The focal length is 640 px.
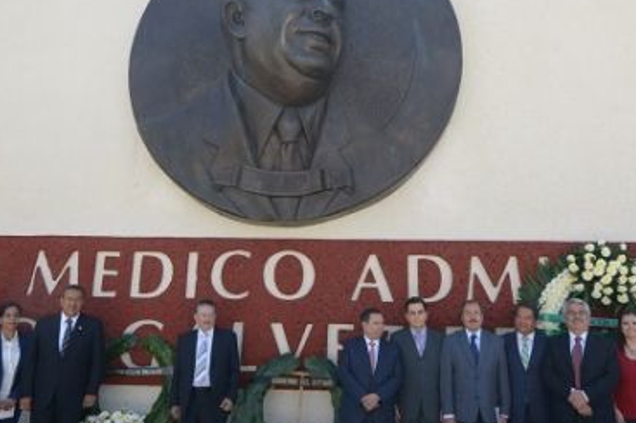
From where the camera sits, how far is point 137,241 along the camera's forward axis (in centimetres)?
507

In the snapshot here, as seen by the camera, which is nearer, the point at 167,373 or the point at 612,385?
the point at 612,385

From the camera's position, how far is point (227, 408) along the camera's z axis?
169 inches

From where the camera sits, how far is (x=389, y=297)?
477cm

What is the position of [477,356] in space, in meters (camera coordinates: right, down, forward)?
(1.05, 0.94, 4.11)

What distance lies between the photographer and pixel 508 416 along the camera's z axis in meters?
4.02

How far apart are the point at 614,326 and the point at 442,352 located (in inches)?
50.0

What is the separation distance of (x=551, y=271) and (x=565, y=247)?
0.28 metres

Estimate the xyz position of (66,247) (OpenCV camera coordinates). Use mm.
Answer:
(-1969, 278, 5112)

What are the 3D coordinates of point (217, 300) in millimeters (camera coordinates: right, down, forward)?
(-759, 679, 4888)

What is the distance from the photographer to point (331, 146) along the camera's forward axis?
4939 millimetres

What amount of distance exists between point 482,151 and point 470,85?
0.56 m

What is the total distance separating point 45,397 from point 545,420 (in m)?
3.27

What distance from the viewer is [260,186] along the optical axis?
486 centimetres

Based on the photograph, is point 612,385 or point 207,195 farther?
point 207,195

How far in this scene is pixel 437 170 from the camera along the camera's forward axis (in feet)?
16.3

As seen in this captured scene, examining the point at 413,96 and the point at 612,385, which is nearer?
the point at 612,385

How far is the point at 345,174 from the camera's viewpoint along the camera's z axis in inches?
191

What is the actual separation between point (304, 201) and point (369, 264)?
0.69 metres

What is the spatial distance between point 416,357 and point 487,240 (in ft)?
3.90

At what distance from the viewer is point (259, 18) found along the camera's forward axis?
4806mm
